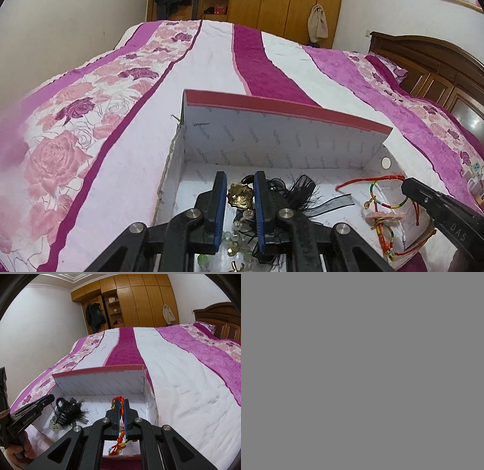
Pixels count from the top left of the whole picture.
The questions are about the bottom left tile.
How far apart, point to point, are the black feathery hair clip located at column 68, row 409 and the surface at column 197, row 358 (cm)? 49.8
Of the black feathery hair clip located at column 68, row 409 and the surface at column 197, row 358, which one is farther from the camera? surface at column 197, row 358
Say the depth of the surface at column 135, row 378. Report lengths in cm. 20.1
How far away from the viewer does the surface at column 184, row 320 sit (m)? 1.565
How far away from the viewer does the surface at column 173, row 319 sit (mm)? 1784
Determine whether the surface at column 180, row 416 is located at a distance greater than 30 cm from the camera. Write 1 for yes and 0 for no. 0
